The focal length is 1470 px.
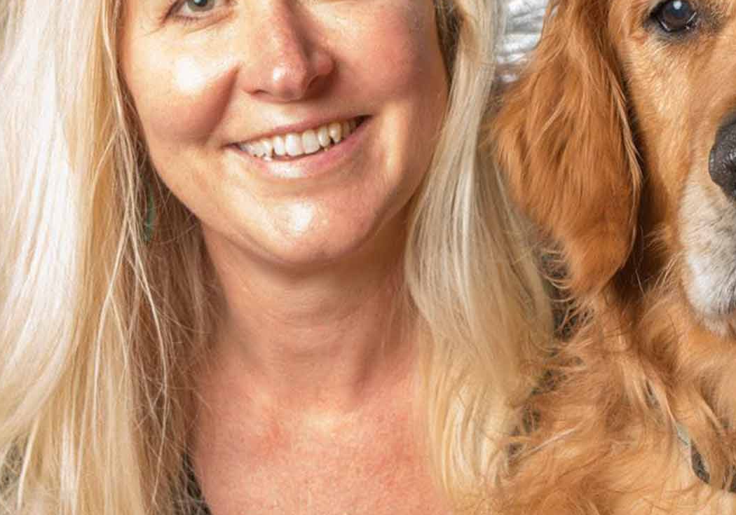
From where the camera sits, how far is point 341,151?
1516mm

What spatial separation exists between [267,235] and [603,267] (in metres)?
0.38

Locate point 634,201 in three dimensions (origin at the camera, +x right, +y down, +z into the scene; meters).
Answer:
(0.25, -0.05, 1.34)

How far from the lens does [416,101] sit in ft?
5.10

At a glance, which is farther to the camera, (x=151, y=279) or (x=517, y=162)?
(x=151, y=279)

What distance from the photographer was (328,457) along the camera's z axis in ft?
5.50

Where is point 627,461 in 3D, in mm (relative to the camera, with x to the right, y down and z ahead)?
(237, 187, 1344)

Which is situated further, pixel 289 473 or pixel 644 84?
pixel 289 473

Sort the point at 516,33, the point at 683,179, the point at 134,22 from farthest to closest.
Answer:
the point at 516,33 > the point at 134,22 > the point at 683,179

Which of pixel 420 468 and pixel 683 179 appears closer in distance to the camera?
pixel 683 179

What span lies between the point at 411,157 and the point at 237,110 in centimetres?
19

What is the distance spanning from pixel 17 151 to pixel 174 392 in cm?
33

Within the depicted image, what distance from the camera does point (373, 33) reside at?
4.91 feet

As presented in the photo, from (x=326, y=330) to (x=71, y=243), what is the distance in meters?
0.30

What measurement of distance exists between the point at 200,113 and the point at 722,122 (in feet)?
1.91

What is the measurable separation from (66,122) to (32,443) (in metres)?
0.36

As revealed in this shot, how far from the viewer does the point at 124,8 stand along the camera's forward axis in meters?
1.60

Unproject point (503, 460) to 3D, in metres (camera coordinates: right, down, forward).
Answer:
(0.14, 0.21, 1.50)

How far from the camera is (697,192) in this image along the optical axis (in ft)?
3.95

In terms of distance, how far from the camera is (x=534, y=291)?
1.67 m

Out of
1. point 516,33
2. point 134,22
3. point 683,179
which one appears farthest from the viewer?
point 516,33

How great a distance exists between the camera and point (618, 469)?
135 centimetres

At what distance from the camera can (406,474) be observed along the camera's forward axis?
1.66 meters
